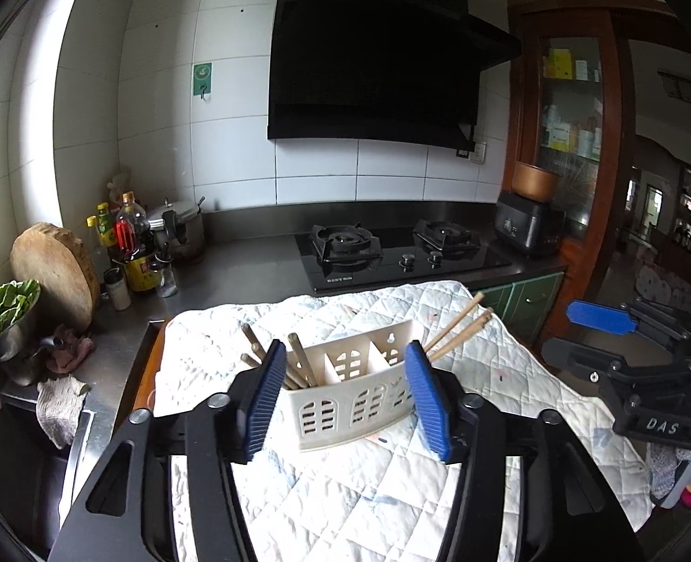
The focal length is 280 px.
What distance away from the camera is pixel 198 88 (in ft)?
2.446

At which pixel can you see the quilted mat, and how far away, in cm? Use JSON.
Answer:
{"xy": [389, 496], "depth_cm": 27.0}

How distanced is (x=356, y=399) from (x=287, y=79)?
38.01 inches

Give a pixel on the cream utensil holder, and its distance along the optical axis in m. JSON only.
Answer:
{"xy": [350, 391], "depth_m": 0.286}

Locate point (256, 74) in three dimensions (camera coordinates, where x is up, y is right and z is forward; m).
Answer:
(0.753, -0.329, 0.789)

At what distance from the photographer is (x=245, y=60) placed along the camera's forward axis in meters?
0.746

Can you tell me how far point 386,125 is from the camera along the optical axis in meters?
0.955

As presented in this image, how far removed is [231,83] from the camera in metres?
0.777

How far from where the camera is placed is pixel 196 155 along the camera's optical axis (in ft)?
2.854

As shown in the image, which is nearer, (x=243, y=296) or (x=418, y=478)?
(x=418, y=478)

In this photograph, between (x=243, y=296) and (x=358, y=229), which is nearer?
(x=243, y=296)

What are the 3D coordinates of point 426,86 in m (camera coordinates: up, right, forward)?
(0.771, 0.321, 0.889)

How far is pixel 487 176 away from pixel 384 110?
0.698m

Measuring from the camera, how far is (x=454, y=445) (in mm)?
69

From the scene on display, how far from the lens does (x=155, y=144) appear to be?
2.591 ft

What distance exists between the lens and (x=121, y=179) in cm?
74.1

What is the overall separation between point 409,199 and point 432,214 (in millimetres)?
139

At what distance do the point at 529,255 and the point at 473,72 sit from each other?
835 millimetres

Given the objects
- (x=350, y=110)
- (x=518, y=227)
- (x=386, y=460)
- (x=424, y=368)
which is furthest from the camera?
(x=518, y=227)
